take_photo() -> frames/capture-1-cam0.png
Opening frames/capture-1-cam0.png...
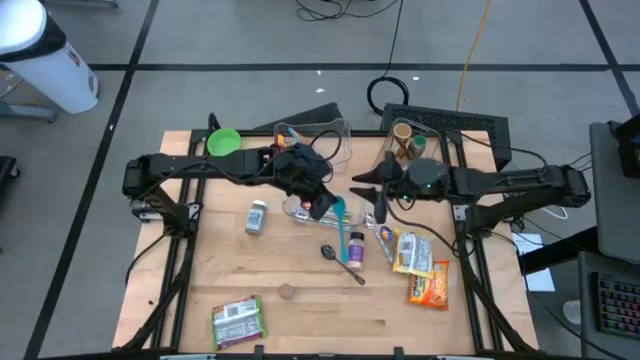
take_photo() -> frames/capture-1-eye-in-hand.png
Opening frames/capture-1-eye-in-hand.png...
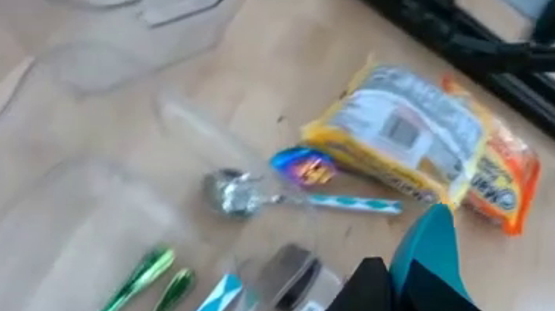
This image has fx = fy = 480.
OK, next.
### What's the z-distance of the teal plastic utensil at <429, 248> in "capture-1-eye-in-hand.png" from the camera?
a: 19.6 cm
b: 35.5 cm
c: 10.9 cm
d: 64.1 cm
c

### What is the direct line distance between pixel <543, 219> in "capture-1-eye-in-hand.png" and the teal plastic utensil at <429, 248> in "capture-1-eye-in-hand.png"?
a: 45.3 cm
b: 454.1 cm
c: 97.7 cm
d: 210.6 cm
a

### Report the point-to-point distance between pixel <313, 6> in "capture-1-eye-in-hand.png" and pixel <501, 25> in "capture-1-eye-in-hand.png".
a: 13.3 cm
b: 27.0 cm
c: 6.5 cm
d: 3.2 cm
b

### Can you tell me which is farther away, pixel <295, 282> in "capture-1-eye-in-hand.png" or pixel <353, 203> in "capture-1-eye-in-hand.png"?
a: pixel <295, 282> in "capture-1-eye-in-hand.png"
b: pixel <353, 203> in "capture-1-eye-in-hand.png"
b

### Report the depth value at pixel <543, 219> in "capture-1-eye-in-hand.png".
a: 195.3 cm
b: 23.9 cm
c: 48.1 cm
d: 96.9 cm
c

